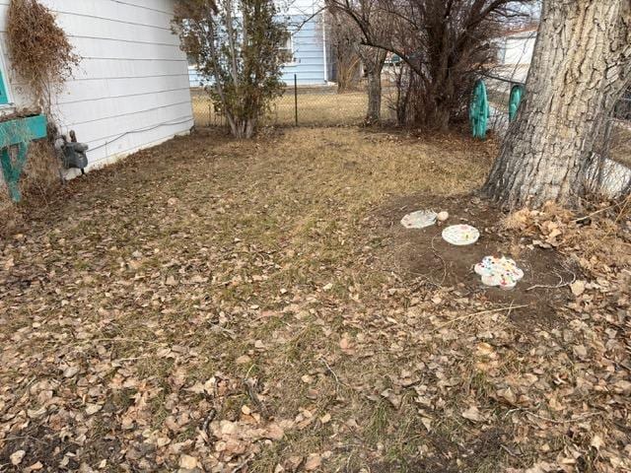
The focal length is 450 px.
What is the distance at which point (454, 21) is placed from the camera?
823 cm

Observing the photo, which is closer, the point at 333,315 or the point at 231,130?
the point at 333,315

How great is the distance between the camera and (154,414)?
249 centimetres

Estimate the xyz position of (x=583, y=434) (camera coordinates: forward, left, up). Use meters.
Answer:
(2.28, -1.35, -1.00)

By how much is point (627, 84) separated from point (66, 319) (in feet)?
15.5

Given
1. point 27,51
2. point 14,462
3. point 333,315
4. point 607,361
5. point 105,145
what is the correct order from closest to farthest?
point 14,462
point 607,361
point 333,315
point 27,51
point 105,145

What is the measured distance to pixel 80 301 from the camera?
11.3 feet

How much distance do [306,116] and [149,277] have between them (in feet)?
29.6

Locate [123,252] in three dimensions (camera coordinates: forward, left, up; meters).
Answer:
(4.18, 1.78, -0.15)

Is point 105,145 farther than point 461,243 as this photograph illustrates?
Yes

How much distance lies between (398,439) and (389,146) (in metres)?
6.65

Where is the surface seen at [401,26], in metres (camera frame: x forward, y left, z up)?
(8.72, -1.67, 4.08)

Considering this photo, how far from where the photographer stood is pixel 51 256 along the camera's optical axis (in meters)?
4.05

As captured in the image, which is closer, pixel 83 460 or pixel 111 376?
pixel 83 460

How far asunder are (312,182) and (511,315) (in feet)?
11.9

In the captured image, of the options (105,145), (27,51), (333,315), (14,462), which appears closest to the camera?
(14,462)

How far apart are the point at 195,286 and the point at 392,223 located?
1.97 meters

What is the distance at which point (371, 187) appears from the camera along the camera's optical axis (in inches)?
230

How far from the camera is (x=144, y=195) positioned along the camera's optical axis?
5.62m

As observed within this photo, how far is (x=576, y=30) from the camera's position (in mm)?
3455

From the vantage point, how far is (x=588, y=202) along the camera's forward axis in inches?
156

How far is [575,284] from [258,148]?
20.2ft

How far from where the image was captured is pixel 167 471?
7.14ft
